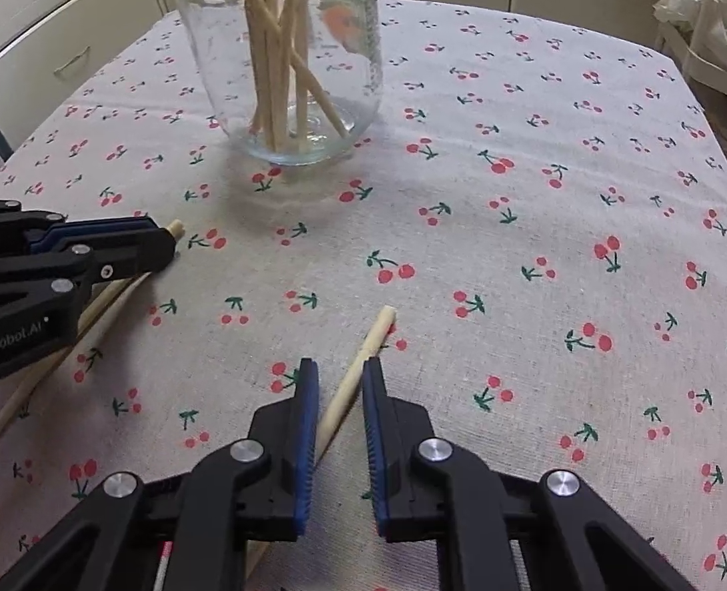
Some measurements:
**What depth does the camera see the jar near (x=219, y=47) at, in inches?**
5.3 in

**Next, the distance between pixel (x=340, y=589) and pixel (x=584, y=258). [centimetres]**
14.7 cm

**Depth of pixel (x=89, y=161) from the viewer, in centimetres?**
21.0 cm

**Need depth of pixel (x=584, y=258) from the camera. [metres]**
0.149 m

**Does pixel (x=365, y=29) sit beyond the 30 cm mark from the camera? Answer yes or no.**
No

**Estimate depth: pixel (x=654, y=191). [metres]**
0.163 m

